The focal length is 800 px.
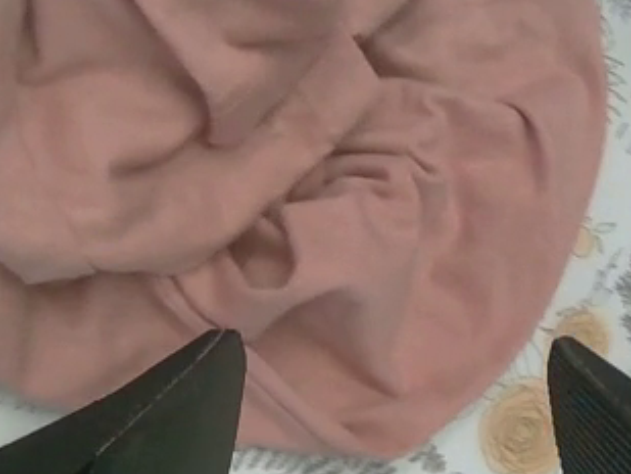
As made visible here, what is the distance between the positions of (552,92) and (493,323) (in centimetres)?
9.5

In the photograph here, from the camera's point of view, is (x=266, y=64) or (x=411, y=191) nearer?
(x=266, y=64)

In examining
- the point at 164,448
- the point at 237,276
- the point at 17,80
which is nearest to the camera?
the point at 164,448

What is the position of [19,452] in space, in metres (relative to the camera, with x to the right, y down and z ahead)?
(-0.033, 0.024, 0.092)

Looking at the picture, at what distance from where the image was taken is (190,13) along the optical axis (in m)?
0.224

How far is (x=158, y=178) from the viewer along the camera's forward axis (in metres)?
0.244

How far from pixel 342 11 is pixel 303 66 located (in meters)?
0.024

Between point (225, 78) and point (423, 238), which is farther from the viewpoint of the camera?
point (423, 238)

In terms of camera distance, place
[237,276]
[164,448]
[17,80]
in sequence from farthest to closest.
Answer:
1. [237,276]
2. [17,80]
3. [164,448]

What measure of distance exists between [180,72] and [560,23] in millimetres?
167

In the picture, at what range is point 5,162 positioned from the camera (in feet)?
0.717

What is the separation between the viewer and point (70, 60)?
9.07 inches

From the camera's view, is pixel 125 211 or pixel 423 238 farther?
pixel 423 238

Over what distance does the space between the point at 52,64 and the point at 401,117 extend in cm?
11.8

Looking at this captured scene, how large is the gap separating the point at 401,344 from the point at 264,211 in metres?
0.074

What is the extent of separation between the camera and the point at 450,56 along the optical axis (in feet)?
1.003

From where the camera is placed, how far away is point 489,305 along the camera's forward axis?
0.966ft

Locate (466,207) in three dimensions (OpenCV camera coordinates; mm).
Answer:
(58, -11, 302)

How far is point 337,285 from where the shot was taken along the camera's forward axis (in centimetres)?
24.5

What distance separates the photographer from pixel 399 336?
29.4 cm

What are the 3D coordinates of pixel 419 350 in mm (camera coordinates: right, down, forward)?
(39, 42, 297)

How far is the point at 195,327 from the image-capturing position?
0.257m

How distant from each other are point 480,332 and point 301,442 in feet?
0.257
